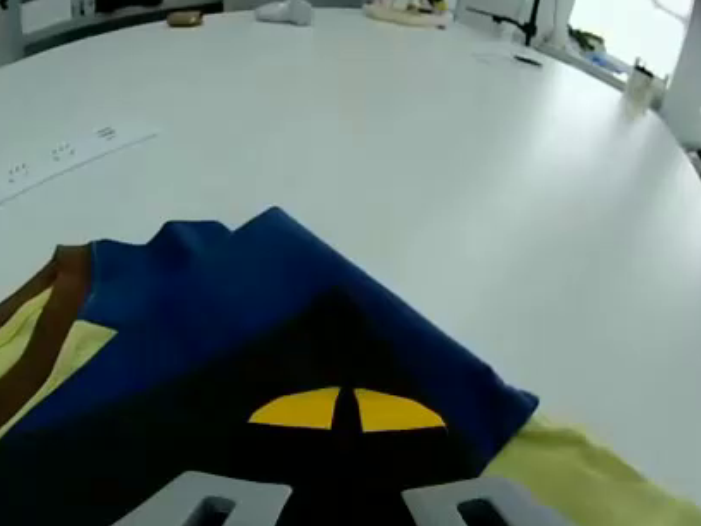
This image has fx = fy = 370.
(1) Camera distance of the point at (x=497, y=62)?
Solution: Estimated at 27.2 inches.
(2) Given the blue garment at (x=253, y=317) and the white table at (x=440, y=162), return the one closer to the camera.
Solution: the blue garment
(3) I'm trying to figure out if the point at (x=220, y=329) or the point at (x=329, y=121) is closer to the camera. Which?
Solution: The point at (x=220, y=329) is nearer.
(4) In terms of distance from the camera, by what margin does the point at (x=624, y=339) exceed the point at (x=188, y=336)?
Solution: I'd say 1.4 inches.
